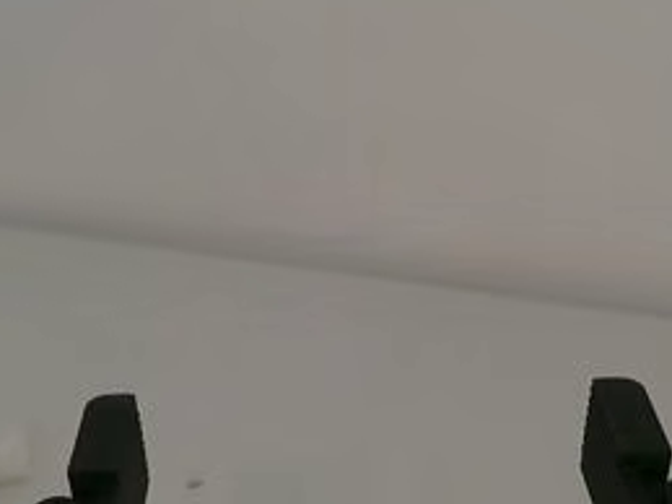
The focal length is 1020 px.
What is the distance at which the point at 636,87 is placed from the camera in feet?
1.317

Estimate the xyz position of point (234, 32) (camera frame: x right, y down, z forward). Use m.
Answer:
(-0.043, -0.092, 0.434)

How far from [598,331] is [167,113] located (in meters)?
0.211

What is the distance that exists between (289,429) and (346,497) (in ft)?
0.128

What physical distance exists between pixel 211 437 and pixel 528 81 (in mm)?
188

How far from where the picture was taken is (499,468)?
0.350 m

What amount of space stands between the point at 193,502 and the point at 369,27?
0.202 meters

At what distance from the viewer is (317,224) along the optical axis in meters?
0.467

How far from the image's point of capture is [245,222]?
0.477 metres

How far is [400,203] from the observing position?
0.452 metres

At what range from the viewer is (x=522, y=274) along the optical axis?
452mm

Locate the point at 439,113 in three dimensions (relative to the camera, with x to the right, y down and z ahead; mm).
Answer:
(43, -57, 428)

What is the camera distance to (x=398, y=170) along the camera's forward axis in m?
0.445

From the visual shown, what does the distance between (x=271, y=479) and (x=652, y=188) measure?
0.650ft

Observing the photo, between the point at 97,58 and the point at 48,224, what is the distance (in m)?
0.095

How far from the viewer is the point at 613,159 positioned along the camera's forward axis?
41.8 centimetres

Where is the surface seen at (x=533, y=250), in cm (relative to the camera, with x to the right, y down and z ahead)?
(8.6, 0.0, 44.6)

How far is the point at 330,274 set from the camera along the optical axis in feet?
1.522
